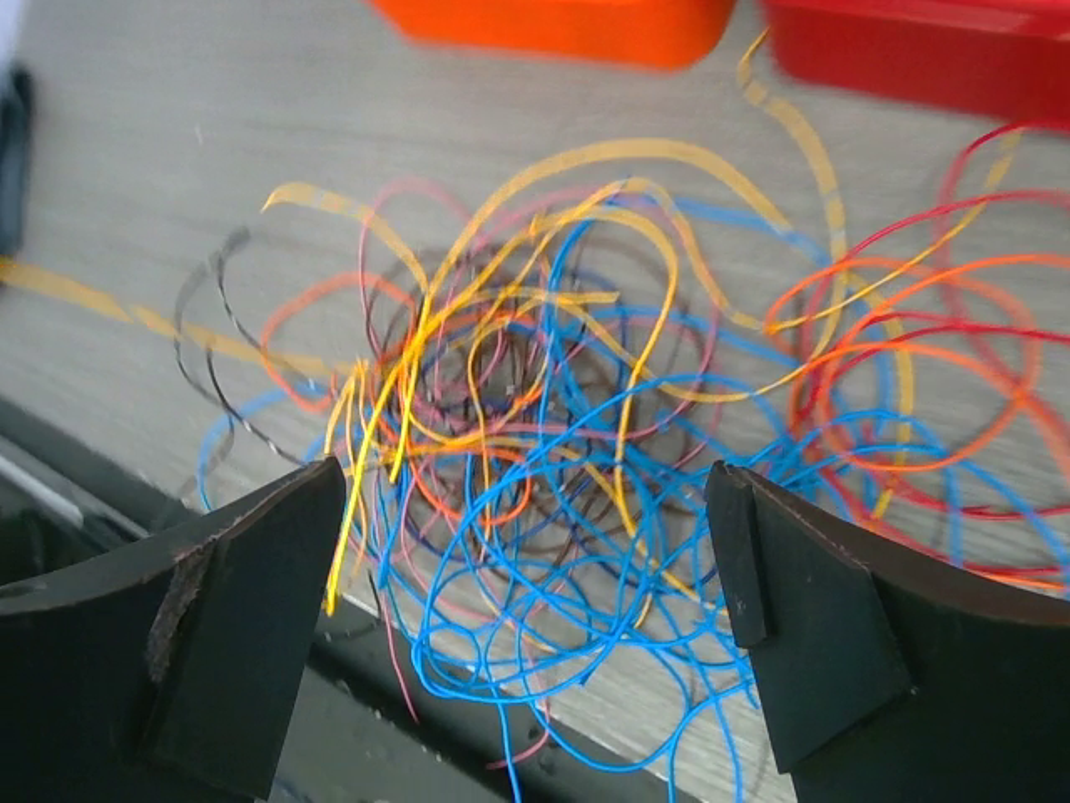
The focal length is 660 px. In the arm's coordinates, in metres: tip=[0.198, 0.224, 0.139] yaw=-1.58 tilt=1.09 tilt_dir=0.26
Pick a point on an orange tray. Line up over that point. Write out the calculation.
Orange tray: at (662, 34)
Going straight down, the gripper lands at: (665, 487)
Error right in the picture ≈ 0.009 m
Error up in the picture ≈ 0.177 m
Picture right, in the arm's axes = (cos(yaw), sin(yaw)) = (cos(-1.58), sin(-1.58)) = (-0.009, -1.000)
Picture up, in the arm's axes = (-sin(yaw), cos(yaw)) = (1.000, -0.009)
Move = error right * picture right + error up * picture up = 0.009 * (-0.009, -1.000) + 0.177 * (1.000, -0.009) = (0.177, -0.011) m
New position = tip + move = (0.198, 0.224) + (0.177, -0.011) = (0.375, 0.213) m
Length of the move = sqrt(0.177^2 + (-0.011)^2) = 0.177 m
Already lined up (within 0.02 m)? 0.177 >= 0.02, so no
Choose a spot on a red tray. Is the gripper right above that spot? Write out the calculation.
Red tray: at (990, 57)
Going straight down, the gripper lands at: (665, 487)
Error right in the picture ≈ 0.112 m
Error up in the picture ≈ 0.127 m
Picture right, in the arm's axes = (cos(yaw), sin(yaw)) = (cos(-1.58), sin(-1.58)) = (-0.009, -1.000)
Picture up, in the arm's axes = (-sin(yaw), cos(yaw)) = (1.000, -0.009)
Move = error right * picture right + error up * picture up = 0.112 * (-0.009, -1.000) + 0.127 * (1.000, -0.009) = (0.126, -0.113) m
New position = tip + move = (0.198, 0.224) + (0.126, -0.113) = (0.324, 0.111) m
Length of the move = sqrt(0.126^2 + (-0.113)^2) = 0.169 m
Lined up (within 0.02 m)? 0.169 >= 0.02, so no
